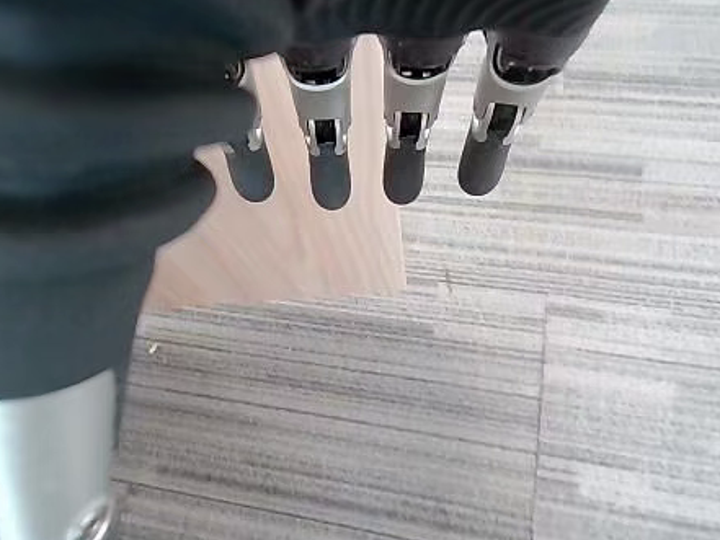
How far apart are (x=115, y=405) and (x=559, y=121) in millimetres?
867

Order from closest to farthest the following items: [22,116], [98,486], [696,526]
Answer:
[22,116]
[98,486]
[696,526]

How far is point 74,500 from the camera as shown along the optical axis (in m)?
0.063

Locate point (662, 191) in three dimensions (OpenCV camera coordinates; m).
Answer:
(0.394, -0.098, 0.750)

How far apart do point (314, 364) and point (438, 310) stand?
172 mm

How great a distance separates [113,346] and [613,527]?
60.6 cm

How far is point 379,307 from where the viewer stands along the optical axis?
2.218ft

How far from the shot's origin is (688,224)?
0.718 m

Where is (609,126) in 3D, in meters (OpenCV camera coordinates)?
(0.355, -0.201, 0.824)

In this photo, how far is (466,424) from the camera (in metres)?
0.588

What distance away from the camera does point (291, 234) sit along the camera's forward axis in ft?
1.510

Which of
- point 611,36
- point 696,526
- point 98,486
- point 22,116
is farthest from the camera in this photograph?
point 611,36

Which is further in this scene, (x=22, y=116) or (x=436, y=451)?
(x=436, y=451)

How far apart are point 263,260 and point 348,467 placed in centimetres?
25.7

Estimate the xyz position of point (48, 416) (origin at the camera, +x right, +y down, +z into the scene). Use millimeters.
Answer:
(-37, 17, 57)

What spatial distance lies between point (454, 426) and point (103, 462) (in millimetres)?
562

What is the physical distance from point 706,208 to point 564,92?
272mm

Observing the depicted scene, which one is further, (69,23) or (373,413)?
(373,413)

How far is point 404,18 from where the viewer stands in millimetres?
89

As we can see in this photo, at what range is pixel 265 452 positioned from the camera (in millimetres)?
581

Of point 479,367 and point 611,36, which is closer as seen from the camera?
point 479,367

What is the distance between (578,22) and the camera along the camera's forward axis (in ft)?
0.318

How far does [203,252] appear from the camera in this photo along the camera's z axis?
488 millimetres
